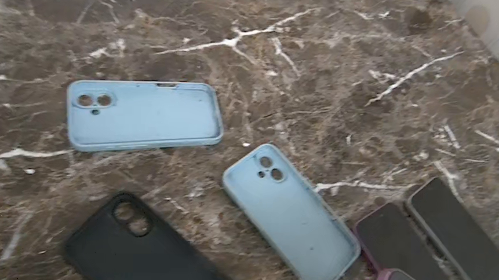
[request] To bring the light blue case @ (283, 206) to the phone @ (124, 249), is the motion to the right or to the left in the image?
[reply] left
[request] For reaching the phone @ (124, 249), does the light blue case @ (283, 206) go up or down in the picture?
[reply] down
